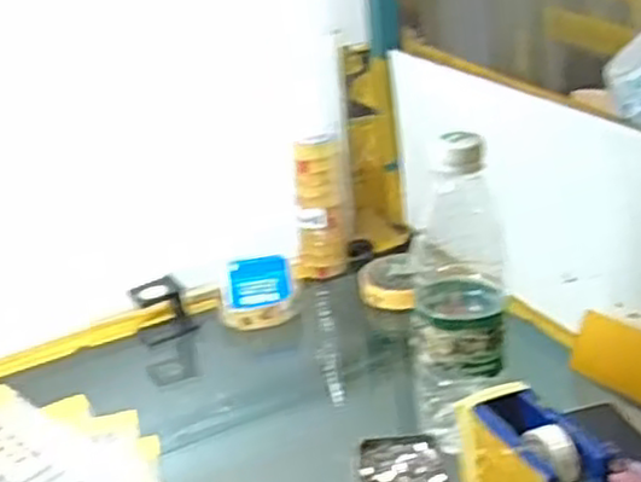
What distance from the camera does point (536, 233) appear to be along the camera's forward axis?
75.2cm

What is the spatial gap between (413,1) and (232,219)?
1.066 ft

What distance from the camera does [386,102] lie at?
927 mm

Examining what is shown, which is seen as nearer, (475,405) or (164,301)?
(475,405)

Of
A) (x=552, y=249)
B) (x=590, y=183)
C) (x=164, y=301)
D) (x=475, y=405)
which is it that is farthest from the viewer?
(x=164, y=301)

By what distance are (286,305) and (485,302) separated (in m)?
0.265

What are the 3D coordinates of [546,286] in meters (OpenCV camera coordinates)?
(0.202, 0.041, 0.761)

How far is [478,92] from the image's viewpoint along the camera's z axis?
0.768 m

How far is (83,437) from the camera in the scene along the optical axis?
64.7 centimetres

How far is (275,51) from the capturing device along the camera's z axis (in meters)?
0.983

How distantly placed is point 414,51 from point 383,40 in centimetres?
4.9

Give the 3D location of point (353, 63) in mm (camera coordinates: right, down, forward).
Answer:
(35, -189, 921)

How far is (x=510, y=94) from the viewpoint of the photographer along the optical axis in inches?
28.72

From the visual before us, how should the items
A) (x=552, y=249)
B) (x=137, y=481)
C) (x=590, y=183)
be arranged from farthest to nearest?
1. (x=552, y=249)
2. (x=590, y=183)
3. (x=137, y=481)

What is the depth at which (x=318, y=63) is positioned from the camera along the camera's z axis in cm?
95.4

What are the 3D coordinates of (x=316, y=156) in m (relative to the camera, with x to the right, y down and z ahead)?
(-0.004, -0.084, 0.856)

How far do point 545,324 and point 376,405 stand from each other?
0.342 metres

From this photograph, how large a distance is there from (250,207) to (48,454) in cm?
44.2

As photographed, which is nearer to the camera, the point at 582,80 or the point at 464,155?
the point at 464,155

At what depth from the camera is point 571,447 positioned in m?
0.474

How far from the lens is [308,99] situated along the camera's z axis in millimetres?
971

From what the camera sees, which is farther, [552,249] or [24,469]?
[552,249]

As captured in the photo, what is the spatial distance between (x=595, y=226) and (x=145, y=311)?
1.395 feet
